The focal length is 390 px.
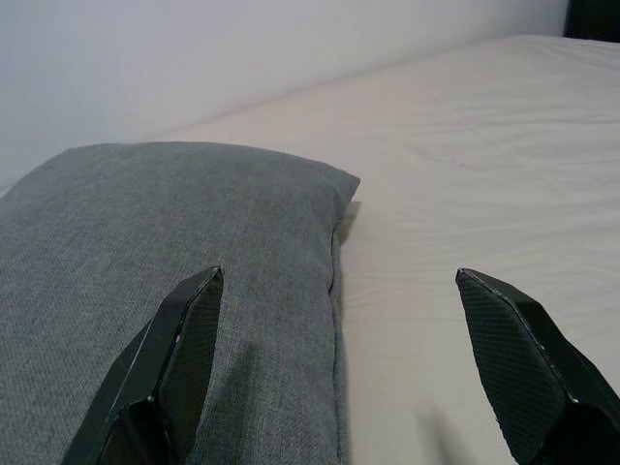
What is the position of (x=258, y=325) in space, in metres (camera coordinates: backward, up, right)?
(-0.185, -0.047, -0.024)

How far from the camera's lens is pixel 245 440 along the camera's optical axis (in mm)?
142

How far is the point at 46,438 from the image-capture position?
122 mm

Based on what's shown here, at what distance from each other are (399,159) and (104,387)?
469 millimetres

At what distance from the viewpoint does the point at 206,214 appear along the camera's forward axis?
23.3 cm

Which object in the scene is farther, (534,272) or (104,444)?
(534,272)

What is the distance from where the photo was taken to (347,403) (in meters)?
0.220

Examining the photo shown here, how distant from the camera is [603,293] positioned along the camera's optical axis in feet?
0.841

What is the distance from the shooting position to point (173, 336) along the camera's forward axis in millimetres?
78

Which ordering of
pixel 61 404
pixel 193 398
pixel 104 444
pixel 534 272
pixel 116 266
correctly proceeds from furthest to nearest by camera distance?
pixel 534 272 > pixel 116 266 > pixel 61 404 > pixel 193 398 > pixel 104 444

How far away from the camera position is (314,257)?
0.259 m

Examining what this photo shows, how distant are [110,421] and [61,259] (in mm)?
151

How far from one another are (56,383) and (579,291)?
296mm

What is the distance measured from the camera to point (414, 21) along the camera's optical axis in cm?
83.2

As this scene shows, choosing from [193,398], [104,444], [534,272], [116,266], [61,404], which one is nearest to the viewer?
[104,444]

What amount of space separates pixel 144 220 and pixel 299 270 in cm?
9.2

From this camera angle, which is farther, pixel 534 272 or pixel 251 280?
pixel 534 272

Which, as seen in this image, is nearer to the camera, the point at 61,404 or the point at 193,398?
the point at 193,398

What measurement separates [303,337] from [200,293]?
11.9 centimetres

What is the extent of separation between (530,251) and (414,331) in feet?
0.417

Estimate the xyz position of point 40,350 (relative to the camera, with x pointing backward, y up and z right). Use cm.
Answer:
(-14.2, -4.5, -9.7)

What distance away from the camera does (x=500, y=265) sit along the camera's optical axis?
30.0 centimetres

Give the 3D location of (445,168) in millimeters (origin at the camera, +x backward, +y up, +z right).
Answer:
(-459, 68, 158)
